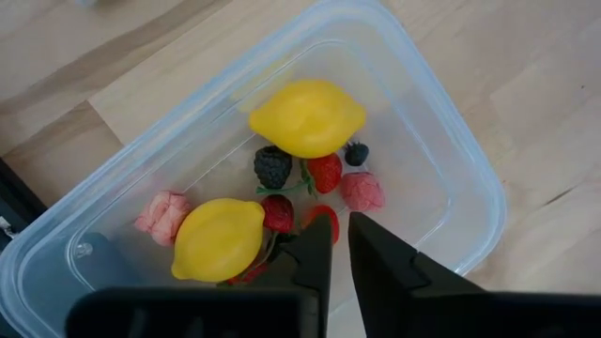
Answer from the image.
I need the gripper to get away from the tupperware. In the image, should it go down or up?
Answer: down
To get to the dark berry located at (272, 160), does the tupperware need to travel up or down in the frame?
Answer: down
If a person nudged the dark berry into line with the gripper, toward which side of the image would they nudge it?
Answer: right
Say the gripper slides left. Does it end up farther from the red strawberry located at (278, 222)?
Answer: no
Which sideways direction is away from the yellow lemon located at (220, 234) for the gripper, left or right?
Answer: right
is the red strawberry located at (278, 222) down or up from the tupperware in the photo? one word answer
Answer: down
